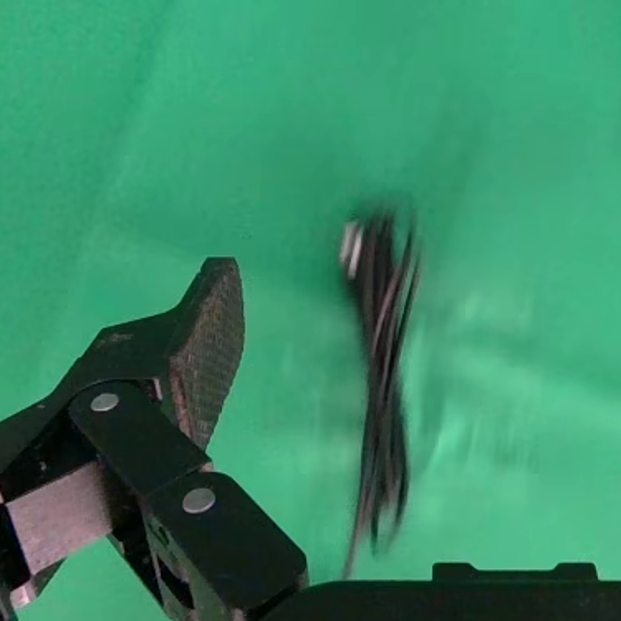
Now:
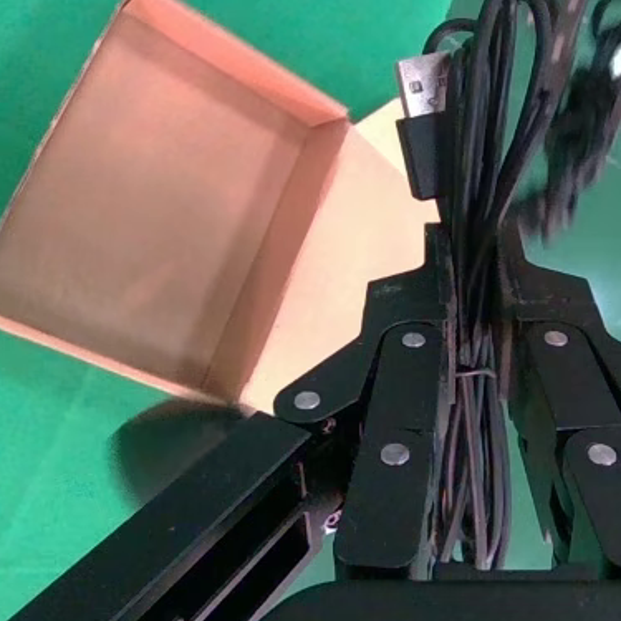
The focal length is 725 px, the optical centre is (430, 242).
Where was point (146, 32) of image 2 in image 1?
out of view
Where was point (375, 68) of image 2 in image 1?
out of view
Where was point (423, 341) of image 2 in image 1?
on the gripper
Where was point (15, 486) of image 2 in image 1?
out of view
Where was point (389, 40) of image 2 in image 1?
out of view
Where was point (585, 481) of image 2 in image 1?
on the gripper
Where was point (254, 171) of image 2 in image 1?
out of view
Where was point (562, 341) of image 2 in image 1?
on the gripper
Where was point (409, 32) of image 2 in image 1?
out of view
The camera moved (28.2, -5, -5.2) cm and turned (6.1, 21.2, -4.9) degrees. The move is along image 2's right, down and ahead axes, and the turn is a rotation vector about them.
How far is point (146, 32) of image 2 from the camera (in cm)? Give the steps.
In image 1: out of view, so can't triangulate
Depth ≈ 51.3 cm
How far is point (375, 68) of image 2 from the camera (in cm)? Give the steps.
In image 1: out of view, so can't triangulate
Depth ≈ 63.1 cm
